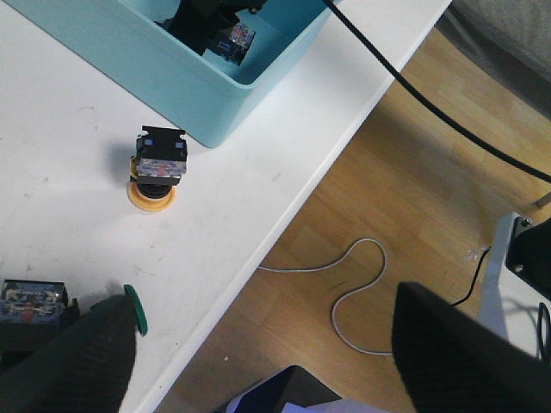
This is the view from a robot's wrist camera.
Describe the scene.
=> A white tabletop holds a light blue bin and some small black devices with colored round ends, one yellow-orange and one green. Another black device sits inside the bin. Beyond the table edge is a wooden floor with a pale cable lying on it, and two dark, blurry gripper fingers show at the bottom.
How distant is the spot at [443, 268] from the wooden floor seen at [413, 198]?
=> 262 millimetres
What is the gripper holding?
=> Nothing.
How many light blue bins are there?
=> One.
